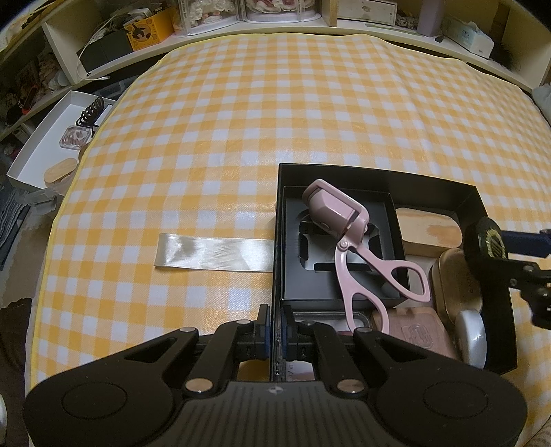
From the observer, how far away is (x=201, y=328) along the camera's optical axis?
0.694ft

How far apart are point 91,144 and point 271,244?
1.116 feet

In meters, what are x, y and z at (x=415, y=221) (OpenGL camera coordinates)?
(0.133, 0.030, -0.224)

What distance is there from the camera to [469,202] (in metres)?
0.205

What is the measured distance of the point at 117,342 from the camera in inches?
7.99

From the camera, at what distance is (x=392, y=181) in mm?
205

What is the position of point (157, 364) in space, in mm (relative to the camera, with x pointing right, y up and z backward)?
(-37, -34, -66)

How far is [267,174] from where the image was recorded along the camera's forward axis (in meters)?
0.270

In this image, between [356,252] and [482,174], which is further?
[482,174]

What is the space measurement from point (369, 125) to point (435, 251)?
0.190m

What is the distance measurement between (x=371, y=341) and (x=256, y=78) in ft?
1.331

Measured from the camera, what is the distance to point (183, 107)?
1.047 ft

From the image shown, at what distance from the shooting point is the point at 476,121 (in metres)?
0.312

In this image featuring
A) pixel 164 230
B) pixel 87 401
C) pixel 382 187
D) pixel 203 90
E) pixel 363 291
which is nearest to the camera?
pixel 87 401

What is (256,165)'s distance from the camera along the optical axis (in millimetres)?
274

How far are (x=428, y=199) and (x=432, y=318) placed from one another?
116 millimetres

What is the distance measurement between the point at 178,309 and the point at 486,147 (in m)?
0.491

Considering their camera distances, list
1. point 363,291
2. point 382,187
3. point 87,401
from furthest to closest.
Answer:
point 382,187 → point 363,291 → point 87,401

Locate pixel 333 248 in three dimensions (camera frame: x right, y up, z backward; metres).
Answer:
(0.045, 0.003, -0.207)

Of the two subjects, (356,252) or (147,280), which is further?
(147,280)

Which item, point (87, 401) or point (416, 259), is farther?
point (416, 259)

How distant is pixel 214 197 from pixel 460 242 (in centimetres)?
26.3

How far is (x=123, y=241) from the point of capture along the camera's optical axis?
0.242 metres
